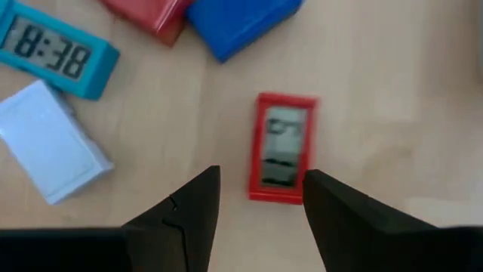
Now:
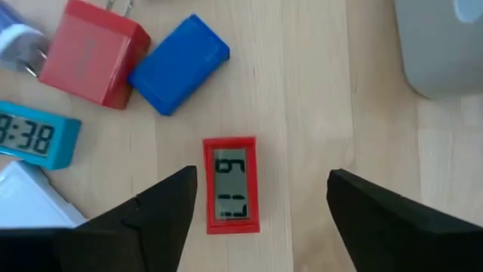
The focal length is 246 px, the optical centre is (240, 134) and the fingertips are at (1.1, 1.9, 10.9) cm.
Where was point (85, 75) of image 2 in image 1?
out of view
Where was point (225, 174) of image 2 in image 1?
[275, 135]
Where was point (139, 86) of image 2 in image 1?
[197, 20]
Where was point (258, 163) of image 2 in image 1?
[313, 130]
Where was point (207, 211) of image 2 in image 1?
[251, 174]
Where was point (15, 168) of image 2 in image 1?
[40, 89]
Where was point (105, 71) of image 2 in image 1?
out of view
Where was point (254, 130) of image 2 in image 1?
[314, 93]
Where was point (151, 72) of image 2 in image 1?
[213, 6]
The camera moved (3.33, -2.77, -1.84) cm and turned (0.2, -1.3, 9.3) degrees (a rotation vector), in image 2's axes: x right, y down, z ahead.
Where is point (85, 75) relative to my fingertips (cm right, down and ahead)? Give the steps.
Match in image 1: out of view, so can't triangulate
Estimated depth ≈ 14.1 cm
Right of the camera = (x - centre x) * depth / focal length = (85 - 240) * 14.1 / 246 = -8.9 cm
Down from the camera = (y - centre y) * depth / focal length = (75 - 134) * 14.1 / 246 = -3.4 cm
From the fingertips = (right, down, depth) - fingertips = (-8.9, -3.4, 14.1) - (1.1, 1.9, 10.9) = (-10.0, -5.3, 3.2) cm
Between the fingers? no
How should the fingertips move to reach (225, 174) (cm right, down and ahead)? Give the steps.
Match in image 1: (275, 135)
Lens distortion: small
With the camera's turn undone = (275, 135) rotated by (-0.2, 1.3, -9.3) degrees = (280, 130)
Disparity in x = 280 - 225 = 55 px
Pixels from centre = 280 - 240 = 40 px
Depth = (focal length * move right - pixels from centre * move ahead) / disparity = (246 * 3.33 - 40 * (-1.84)) / 55 = (819.18 - (-73.6)) / 55 = 892.78 / 55 = 16.2 cm
Right of the camera = (x - centre x) * depth / focal length = (225 - 240) * 16.2 / 246 = -1.0 cm
Down from the camera = (y - centre y) * depth / focal length = (174 - 134) * 16.2 / 246 = 2.6 cm
From the fingertips = (right, down, depth) - fingertips = (-1.0, 2.6, 16.2) - (1.1, 1.9, 10.9) = (-2.1, 0.7, 5.3) cm
Between the fingers? no
